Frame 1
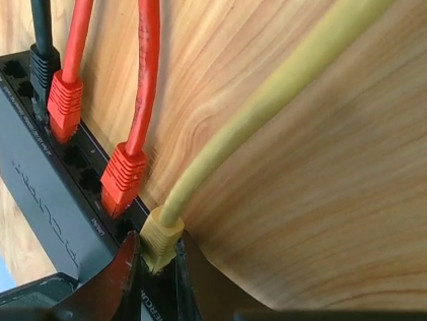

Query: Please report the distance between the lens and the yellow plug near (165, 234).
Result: 12.6 cm
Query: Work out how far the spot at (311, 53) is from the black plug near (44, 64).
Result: 11.9 cm
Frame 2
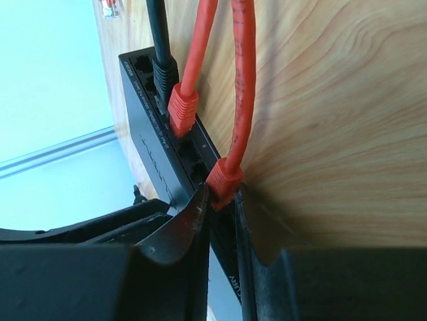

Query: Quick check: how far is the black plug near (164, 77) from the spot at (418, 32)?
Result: 10.8 cm
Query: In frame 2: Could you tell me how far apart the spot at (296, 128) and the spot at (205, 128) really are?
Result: 8.0 cm
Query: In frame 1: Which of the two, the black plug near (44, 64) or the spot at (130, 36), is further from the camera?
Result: the black plug near (44, 64)
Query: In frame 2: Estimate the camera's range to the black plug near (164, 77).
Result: 14.2 cm
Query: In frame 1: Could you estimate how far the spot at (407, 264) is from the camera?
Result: 8.5 cm
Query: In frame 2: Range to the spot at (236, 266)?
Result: 14.4 cm
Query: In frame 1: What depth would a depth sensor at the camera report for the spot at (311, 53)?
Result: 7.3 cm
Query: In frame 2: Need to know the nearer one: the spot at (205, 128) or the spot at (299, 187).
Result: the spot at (299, 187)
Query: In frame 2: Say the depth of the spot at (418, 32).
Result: 5.2 cm
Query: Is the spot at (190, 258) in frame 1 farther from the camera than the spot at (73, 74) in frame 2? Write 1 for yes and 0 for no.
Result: 0
